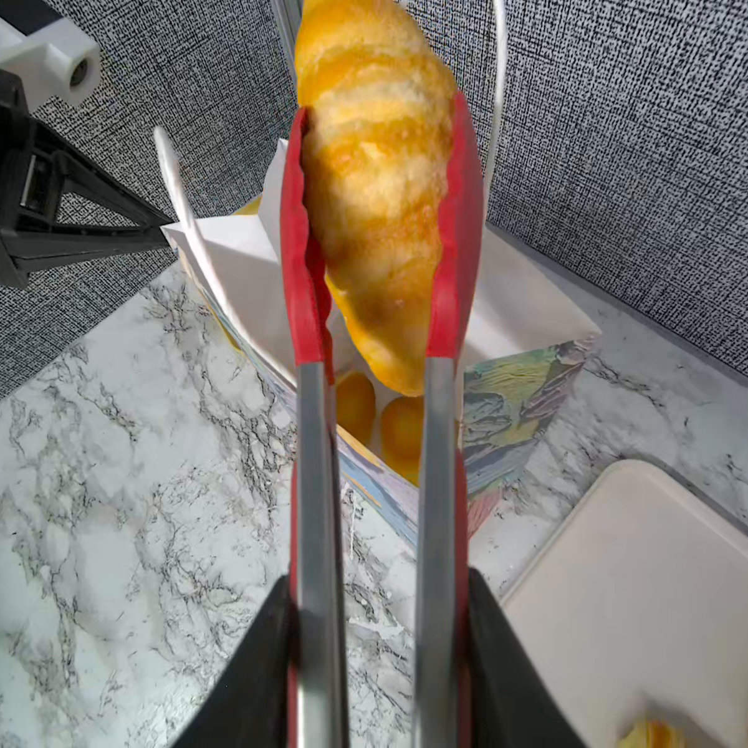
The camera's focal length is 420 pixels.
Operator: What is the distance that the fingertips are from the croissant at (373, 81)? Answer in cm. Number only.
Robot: 12
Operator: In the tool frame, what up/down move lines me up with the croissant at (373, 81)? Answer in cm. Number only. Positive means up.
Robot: 10
